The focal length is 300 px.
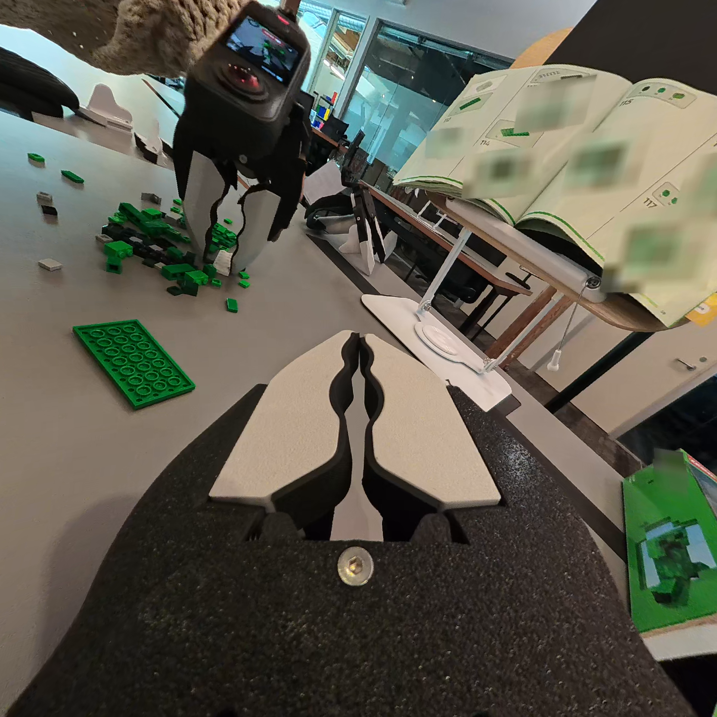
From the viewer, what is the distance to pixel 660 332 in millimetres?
2801

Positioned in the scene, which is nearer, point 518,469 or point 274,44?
point 518,469

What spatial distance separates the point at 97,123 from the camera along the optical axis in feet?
1.688

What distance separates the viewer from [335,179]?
311.1 centimetres

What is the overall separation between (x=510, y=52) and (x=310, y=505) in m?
5.007

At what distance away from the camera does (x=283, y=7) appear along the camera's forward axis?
4.023 metres

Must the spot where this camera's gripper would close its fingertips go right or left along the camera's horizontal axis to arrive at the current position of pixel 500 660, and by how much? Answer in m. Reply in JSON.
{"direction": "right", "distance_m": 0.019}

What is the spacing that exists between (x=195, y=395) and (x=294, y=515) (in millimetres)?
140

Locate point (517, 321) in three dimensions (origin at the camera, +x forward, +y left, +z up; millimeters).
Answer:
(2256, -1191, 279)

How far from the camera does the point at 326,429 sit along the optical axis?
0.079 meters

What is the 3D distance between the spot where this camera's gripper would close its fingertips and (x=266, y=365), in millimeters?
112

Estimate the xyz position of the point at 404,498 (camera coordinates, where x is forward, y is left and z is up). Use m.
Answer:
(0.067, -0.010, -0.031)

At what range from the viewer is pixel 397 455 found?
73 millimetres

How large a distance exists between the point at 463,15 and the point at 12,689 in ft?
18.650

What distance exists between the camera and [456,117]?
39.8cm

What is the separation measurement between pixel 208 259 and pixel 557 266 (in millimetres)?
348

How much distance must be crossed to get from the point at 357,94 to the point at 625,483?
6.419 m

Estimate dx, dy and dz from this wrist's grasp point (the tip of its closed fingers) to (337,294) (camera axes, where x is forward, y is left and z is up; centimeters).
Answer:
(25.4, 2.9, 7.4)

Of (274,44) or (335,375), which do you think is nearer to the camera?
(335,375)

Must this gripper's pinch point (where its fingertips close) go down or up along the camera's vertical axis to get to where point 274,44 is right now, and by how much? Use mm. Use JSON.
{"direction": "up", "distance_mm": 174}

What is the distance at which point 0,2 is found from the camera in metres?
0.194

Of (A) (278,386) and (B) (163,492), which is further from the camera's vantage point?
(A) (278,386)

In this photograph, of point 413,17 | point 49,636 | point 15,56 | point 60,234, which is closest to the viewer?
point 49,636

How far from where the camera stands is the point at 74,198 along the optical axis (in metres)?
0.265

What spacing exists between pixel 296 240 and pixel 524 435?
425 mm

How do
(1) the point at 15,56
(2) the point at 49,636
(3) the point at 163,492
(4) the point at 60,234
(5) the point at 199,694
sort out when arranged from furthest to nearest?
(1) the point at 15,56 → (4) the point at 60,234 → (2) the point at 49,636 → (3) the point at 163,492 → (5) the point at 199,694

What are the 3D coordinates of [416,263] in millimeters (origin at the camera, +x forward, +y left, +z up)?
(2017, -387, 640)
